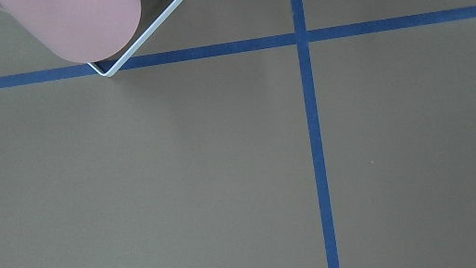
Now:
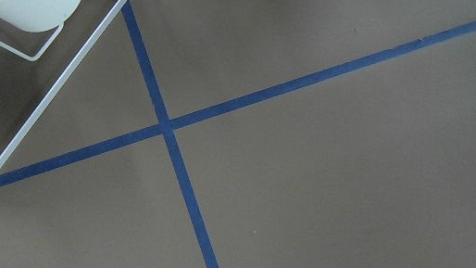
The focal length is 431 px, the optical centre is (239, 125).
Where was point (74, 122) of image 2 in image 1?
[211, 17]
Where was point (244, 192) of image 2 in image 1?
[369, 120]
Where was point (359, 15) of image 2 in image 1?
out of view
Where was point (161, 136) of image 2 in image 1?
[295, 47]
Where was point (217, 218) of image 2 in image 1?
[336, 140]
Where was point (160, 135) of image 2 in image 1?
[294, 45]
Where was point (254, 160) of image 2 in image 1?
[386, 90]
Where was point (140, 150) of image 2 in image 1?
[271, 57]
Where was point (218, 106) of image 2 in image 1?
[360, 24]
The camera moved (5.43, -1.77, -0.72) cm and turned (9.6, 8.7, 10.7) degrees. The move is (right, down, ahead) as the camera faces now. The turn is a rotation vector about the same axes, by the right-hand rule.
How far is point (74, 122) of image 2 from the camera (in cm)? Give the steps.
Same point in image 1: (211, 17)
Lens distortion: small
With the camera's turn undone = (211, 17) rotated by (-9.6, -8.7, -10.7) degrees = (133, 102)
Parallax in x = 133 - 74 = 59 px
Pixels from centre = 133 - 239 = -106 px
Depth = (focal length · move right - pixels from centre · move ahead) / parallax = (431 · 5.43 - (-106) · (-0.72)) / 59 = (2340.33 - 76.32) / 59 = 2264.01 / 59 = 38.4 cm
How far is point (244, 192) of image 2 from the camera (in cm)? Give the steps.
Same point in image 1: (369, 120)
Lens distortion: small
With the camera's turn undone = (369, 120) rotated by (-9.6, -8.7, -10.7) degrees = (305, 174)
Parallax in x = 305 - 244 = 61 px
Pixels from centre = 305 - 239 = 66 px
Depth = (focal length · move right - pixels from centre · move ahead) / parallax = (431 · 5.43 - 66 · (-0.72)) / 61 = (2340.33 - (-47.52)) / 61 = 2387.85 / 61 = 39.1 cm
